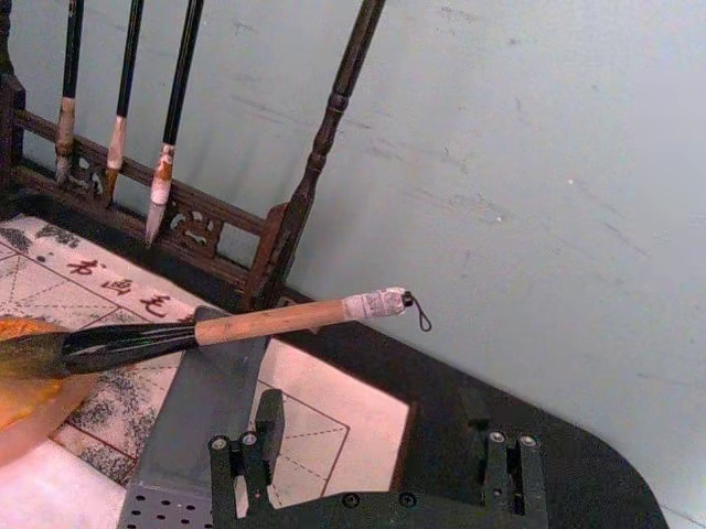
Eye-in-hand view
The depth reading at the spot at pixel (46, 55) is 452 millimeters.
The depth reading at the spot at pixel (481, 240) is 397 millimeters.
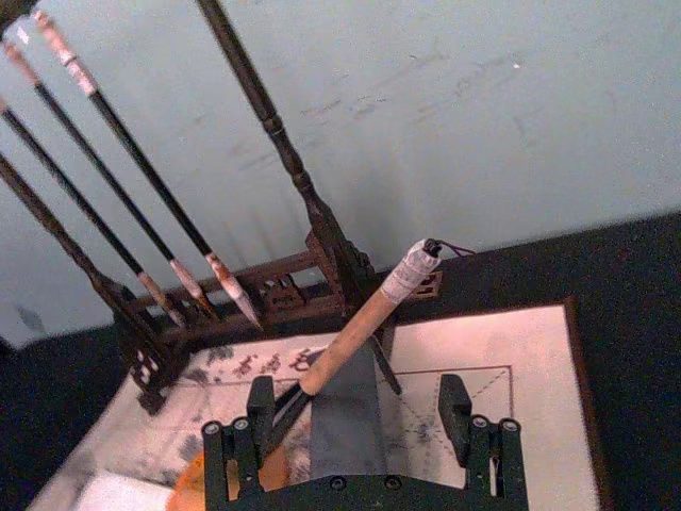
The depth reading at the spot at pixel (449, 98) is 337 millimeters.
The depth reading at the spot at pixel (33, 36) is 409 millimeters.
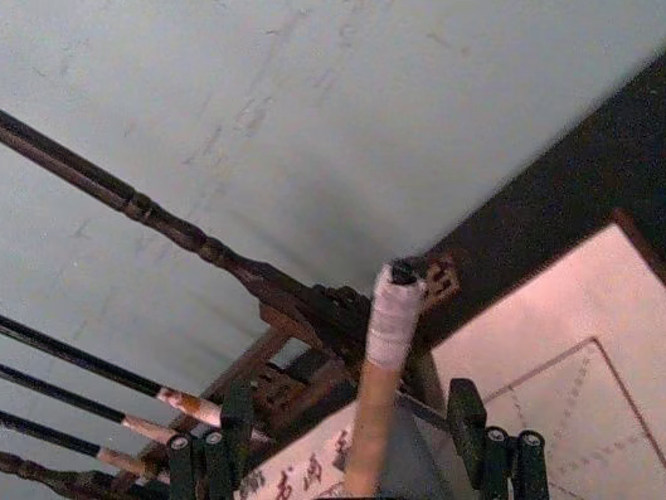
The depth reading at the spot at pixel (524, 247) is 309 millimeters.
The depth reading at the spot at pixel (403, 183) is 361 millimeters.
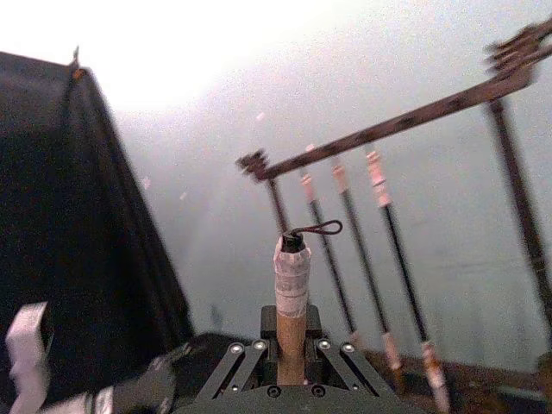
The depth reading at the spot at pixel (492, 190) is 362 millimeters.
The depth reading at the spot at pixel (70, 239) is 907 millimeters.
